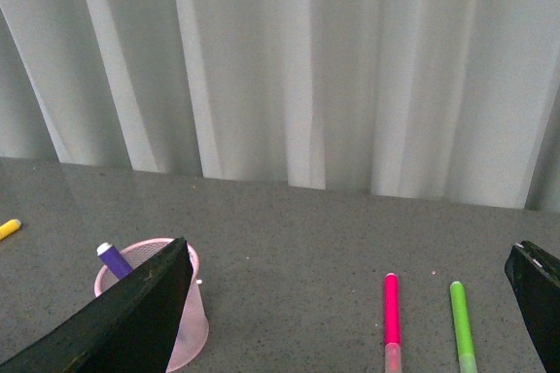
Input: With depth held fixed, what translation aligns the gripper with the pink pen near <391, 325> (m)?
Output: Right by 0.075 m and down by 0.278 m.
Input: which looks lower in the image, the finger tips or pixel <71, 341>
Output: Pixel <71, 341>.
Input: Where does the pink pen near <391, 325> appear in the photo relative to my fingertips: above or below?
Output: Below.
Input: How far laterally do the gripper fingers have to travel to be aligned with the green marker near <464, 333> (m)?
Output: Right by 0.147 m.
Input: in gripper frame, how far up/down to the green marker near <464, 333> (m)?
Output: Down by 0.275 m.
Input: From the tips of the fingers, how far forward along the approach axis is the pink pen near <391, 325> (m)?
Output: 0.189 m.
